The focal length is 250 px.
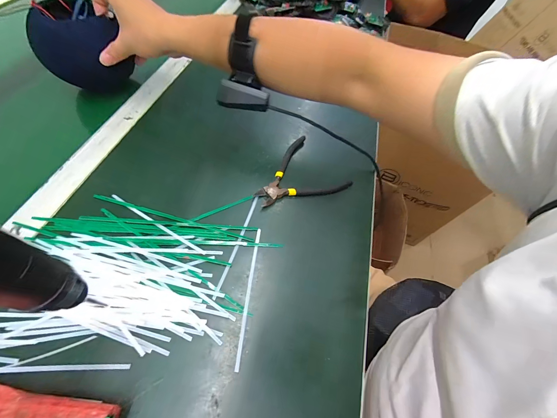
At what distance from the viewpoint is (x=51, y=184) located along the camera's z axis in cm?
32.6

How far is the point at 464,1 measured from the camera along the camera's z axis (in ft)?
2.646

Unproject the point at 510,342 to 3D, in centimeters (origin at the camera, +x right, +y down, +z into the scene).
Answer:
(18.5, 10.6, 19.6)

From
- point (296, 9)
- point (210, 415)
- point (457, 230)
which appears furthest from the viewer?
point (457, 230)

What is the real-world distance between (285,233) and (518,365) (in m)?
0.240

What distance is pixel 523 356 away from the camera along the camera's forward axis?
0.608 ft

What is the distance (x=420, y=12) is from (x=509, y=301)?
1.003m

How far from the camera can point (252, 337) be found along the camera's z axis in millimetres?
261

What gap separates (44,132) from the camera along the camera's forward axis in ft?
1.469

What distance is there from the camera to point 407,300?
445mm

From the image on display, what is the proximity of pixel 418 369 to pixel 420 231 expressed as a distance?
0.927m

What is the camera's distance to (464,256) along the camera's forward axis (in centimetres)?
128.5

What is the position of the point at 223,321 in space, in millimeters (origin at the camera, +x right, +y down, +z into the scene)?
(-59, 119, 263)

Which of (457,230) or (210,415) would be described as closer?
(210,415)

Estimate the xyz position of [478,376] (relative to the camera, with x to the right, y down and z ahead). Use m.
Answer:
(0.171, 0.143, 0.210)

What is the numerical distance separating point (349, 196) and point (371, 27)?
1.935 ft

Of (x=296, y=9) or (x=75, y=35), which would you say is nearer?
(x=75, y=35)

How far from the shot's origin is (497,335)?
20.6 centimetres

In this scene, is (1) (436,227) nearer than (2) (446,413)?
No

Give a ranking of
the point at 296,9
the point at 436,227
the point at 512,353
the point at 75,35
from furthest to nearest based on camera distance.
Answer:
the point at 436,227 > the point at 296,9 > the point at 75,35 > the point at 512,353

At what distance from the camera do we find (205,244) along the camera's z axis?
30.4 cm

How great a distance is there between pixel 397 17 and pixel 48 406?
1158mm

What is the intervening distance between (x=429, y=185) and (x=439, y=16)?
0.566m
